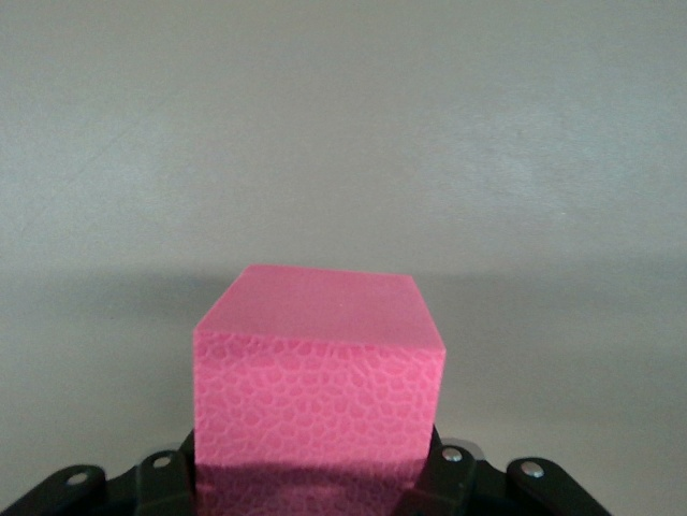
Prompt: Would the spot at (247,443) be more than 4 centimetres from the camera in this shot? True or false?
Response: true

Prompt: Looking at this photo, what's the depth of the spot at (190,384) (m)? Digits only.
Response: 0.269

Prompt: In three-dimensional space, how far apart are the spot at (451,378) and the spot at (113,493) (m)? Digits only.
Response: 0.201

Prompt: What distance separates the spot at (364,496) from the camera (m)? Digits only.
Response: 0.105

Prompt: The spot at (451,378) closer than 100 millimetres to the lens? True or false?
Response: false

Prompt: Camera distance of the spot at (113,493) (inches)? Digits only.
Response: 4.1

